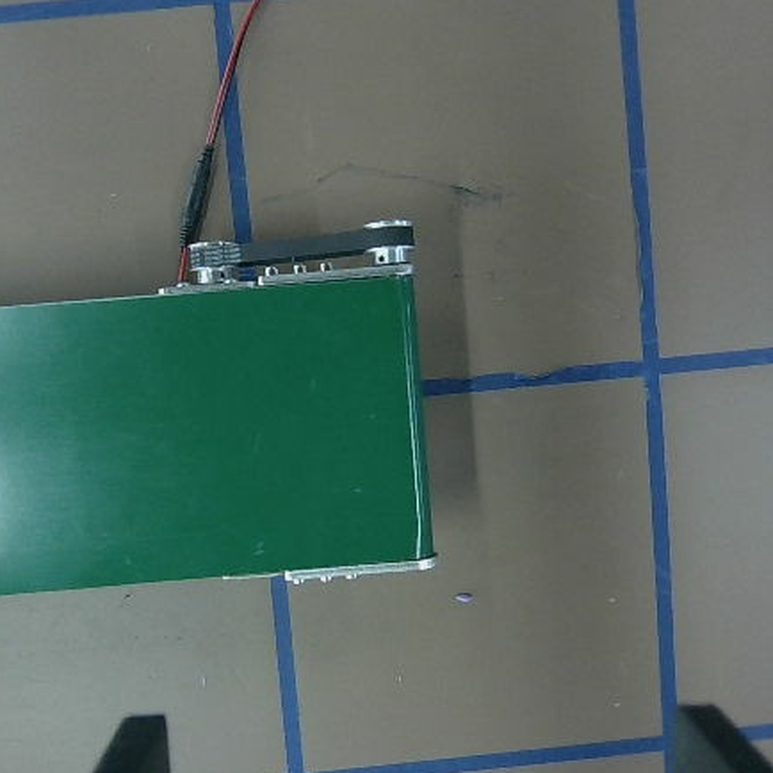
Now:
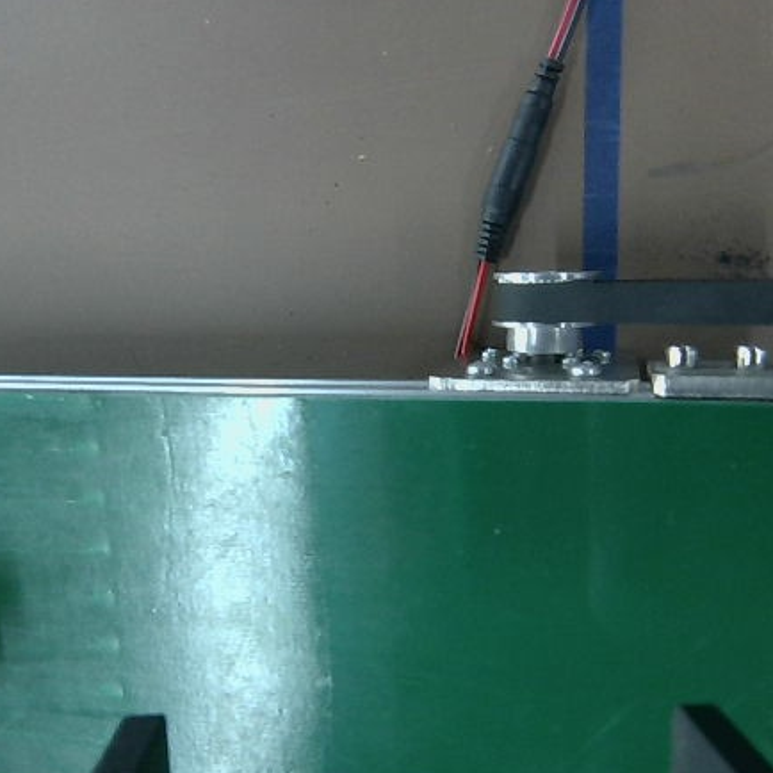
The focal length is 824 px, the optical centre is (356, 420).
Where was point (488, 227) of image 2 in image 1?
[184, 228]
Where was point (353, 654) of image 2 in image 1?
[133, 434]
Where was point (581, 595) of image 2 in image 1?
[240, 384]
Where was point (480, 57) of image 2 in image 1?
[172, 144]
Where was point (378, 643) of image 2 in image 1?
[145, 426]
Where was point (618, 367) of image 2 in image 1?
[245, 278]
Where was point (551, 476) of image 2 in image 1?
[220, 328]
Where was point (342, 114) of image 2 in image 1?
[100, 173]
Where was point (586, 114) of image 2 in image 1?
[229, 172]
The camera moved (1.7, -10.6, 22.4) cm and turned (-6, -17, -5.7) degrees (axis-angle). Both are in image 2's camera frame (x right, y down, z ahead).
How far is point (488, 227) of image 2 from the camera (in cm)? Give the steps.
Match in image 1: (184, 228)
Lens distortion: small
Without the rotation = (184, 228) rotated by (6, 17, 5.7) degrees = (454, 133)
Parallax in y = 133 - 227 = -94 px
Pixels from centre = 133 - 420 = -287 px
Depth = (focal length * move down - pixels from centre * move ahead) / parallax = (824 * (-10.6) - (-287) * 22.4) / (-94) = (-8734.4 - (-6428.8)) / (-94) = -2305.6 / (-94) = 24.5 cm
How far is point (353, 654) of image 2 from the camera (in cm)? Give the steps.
Match in image 1: (133, 434)
Lens distortion: small
Without the rotation = (133, 434) rotated by (6, 17, 5.7) degrees = (386, 338)
Parallax in y = 338 - 654 = -316 px
Pixels from centre = 338 - 420 = -82 px
Depth = (focal length * move down - pixels from centre * move ahead) / parallax = (824 * (-10.6) - (-82) * 22.4) / (-316) = (-8734.4 - (-1836.8)) / (-316) = -6897.6 / (-316) = 21.8 cm
